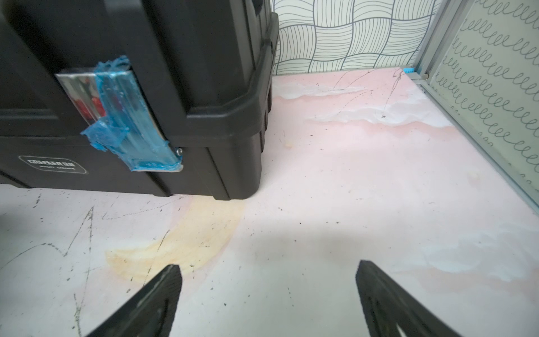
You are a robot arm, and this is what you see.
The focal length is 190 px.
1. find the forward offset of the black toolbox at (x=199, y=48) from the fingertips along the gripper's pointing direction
4.3 cm.
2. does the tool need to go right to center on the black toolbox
Nope.
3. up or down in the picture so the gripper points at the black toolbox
Up.
